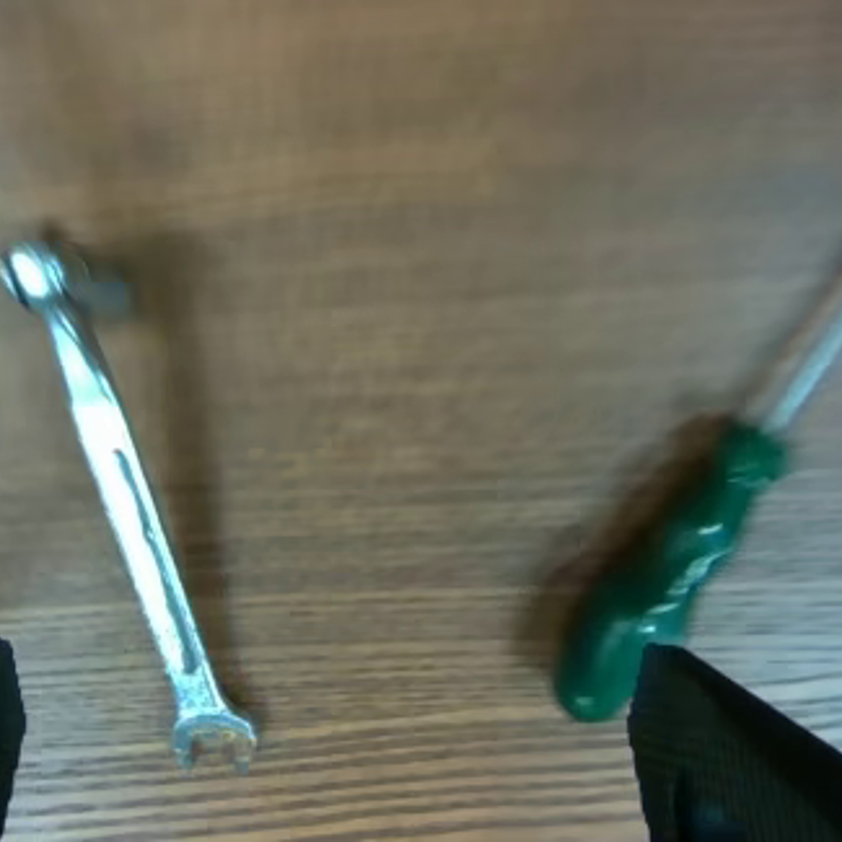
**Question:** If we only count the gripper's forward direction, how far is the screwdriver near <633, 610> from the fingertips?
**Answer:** 8 centimetres.

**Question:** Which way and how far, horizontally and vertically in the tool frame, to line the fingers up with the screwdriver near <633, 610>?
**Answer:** 7 centimetres to the right; 5 centimetres down.

